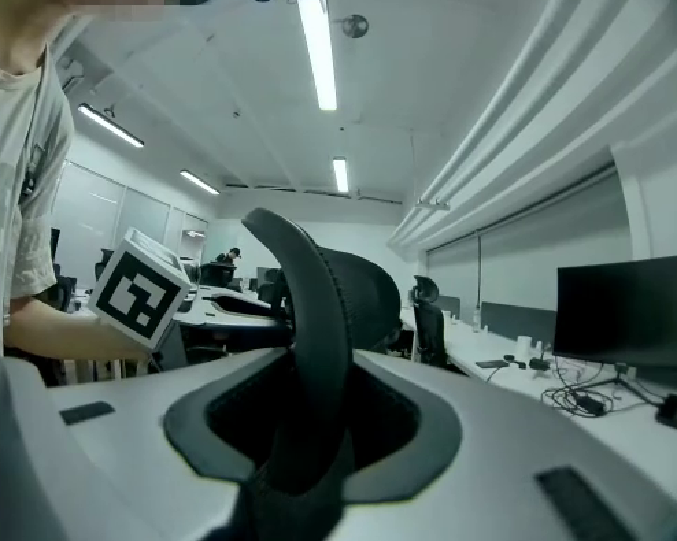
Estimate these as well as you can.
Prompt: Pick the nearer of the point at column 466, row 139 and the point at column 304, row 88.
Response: point at column 466, row 139

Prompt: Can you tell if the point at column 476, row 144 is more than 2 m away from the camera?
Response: No.

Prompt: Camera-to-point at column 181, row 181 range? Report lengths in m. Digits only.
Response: 3.78

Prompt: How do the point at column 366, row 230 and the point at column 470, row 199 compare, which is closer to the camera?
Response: point at column 470, row 199

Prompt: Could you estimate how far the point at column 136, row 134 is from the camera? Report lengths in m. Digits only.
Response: 2.33

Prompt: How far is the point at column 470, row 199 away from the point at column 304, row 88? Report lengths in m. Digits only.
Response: 2.32

